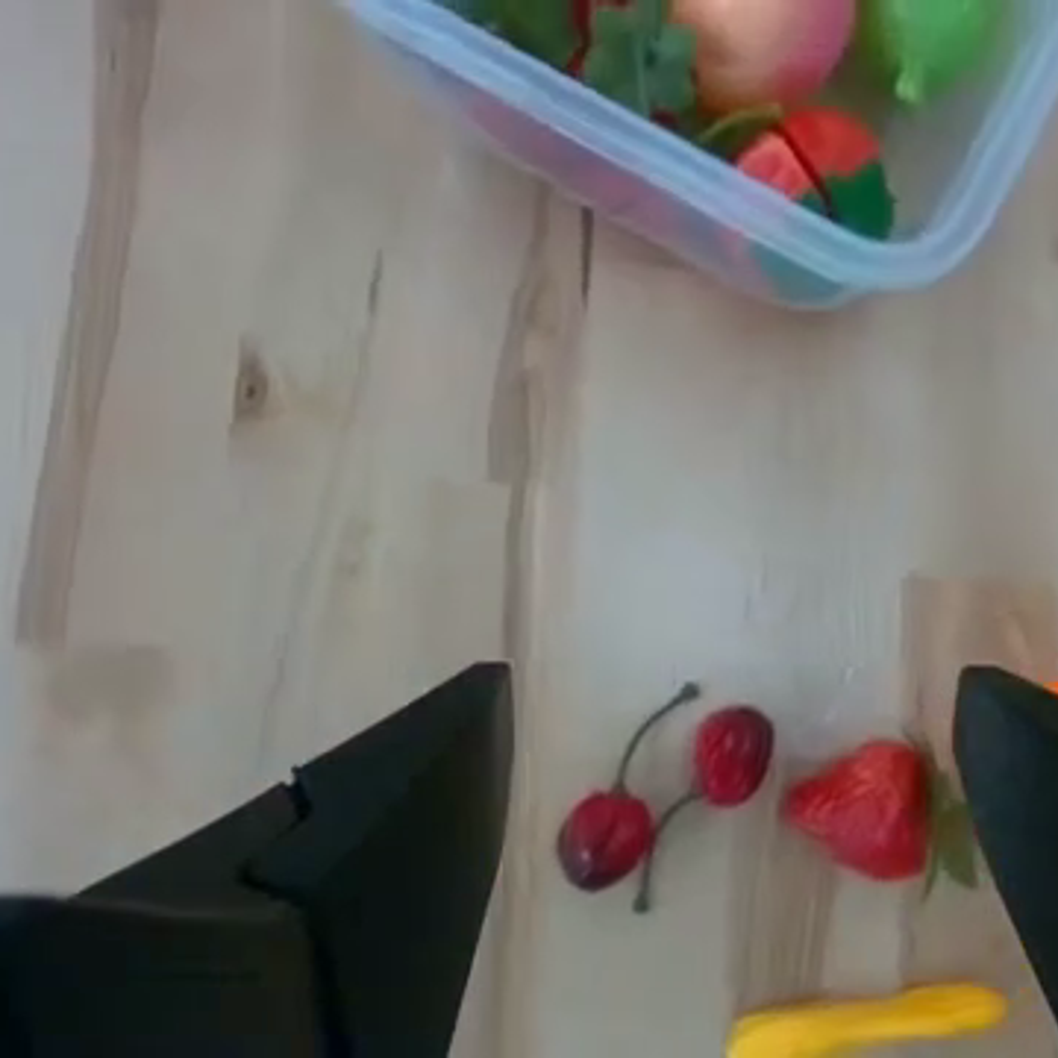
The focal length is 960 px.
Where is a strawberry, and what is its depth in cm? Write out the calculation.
Location: (868, 809)
Endpoints: (783, 811), (927, 811)
Span in the image = 927 - 783 = 144 px
Real span ≈ 3.5 cm
Distance = focal length · real span / span in the image = 960 · 3.5 / 144 = 23.3 cm
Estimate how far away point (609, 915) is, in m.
0.229
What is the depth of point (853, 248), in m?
0.198
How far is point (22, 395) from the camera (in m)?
0.235
